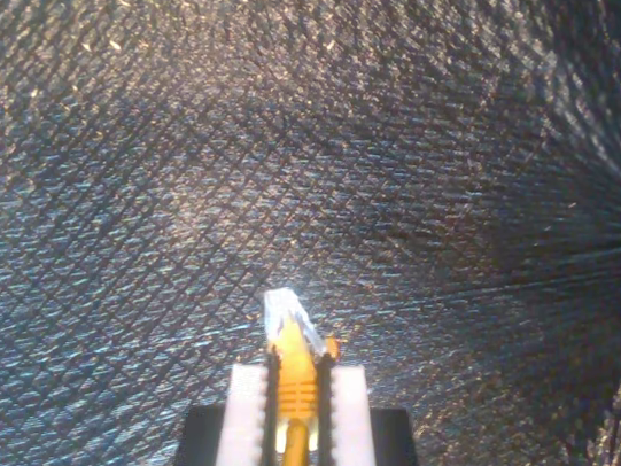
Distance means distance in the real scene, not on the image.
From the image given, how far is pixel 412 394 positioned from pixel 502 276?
0.076m

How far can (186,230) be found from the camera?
1.079ft

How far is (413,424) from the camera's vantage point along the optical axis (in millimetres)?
343

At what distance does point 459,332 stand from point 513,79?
0.133 meters

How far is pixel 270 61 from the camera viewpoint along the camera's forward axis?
33.8 cm

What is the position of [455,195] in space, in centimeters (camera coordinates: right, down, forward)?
(7.4, -1.9, 35.7)

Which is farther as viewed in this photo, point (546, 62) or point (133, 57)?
point (546, 62)

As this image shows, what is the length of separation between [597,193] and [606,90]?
0.056 meters

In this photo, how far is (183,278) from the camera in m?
0.327

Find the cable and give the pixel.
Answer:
[294,385]

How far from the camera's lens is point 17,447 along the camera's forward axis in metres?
0.308

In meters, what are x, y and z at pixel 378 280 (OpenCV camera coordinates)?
(0.033, 0.024, 0.346)

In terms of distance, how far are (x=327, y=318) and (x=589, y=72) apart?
0.191 m

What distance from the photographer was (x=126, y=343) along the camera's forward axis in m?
0.320

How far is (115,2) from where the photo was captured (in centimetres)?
32.2

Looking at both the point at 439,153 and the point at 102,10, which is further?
the point at 439,153

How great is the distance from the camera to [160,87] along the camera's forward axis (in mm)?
327
